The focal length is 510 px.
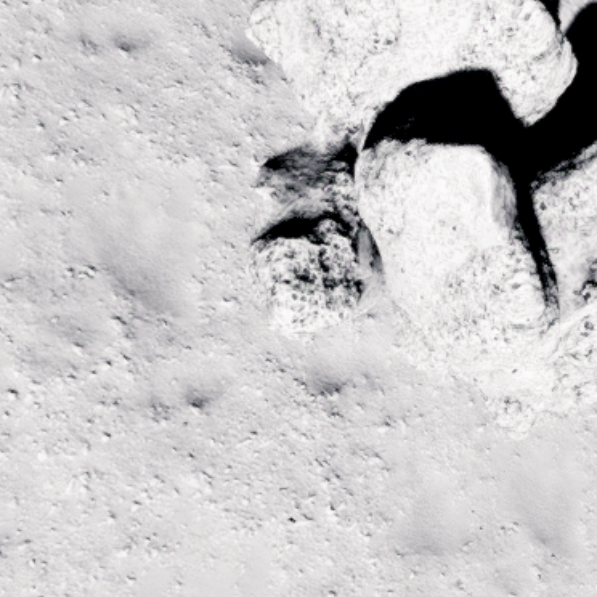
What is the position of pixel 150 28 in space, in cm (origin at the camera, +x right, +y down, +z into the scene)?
(-169, -316, 646)

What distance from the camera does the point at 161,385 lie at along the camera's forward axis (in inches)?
220

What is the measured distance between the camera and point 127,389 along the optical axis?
5.53 meters

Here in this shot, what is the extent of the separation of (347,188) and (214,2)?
9.71 feet

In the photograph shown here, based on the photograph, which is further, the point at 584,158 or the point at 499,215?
the point at 584,158

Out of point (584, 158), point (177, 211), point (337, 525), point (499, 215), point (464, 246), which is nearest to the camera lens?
point (499, 215)

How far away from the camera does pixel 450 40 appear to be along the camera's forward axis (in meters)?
5.51

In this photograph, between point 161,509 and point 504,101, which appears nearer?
point 161,509

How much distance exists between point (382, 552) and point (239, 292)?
3412 mm

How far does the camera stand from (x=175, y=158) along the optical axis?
617 centimetres

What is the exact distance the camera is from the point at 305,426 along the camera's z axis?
579cm

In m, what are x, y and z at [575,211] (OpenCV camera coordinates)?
(2.89, -0.91, 5.08)

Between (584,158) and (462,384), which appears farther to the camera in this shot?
(462,384)

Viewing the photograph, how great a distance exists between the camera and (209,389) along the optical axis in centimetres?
568

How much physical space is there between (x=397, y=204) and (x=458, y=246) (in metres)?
0.73

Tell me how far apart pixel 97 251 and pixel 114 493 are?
8.23ft

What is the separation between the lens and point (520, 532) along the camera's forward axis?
20.0 feet

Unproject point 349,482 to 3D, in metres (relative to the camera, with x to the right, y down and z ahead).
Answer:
(0.60, 2.12, 5.78)

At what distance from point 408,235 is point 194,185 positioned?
2551mm

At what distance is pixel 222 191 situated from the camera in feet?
20.3

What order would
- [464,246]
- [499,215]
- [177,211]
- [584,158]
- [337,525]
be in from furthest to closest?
[177,211]
[337,525]
[584,158]
[464,246]
[499,215]

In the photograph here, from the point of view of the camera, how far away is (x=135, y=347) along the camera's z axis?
564 centimetres

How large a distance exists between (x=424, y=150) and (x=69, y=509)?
4793 millimetres
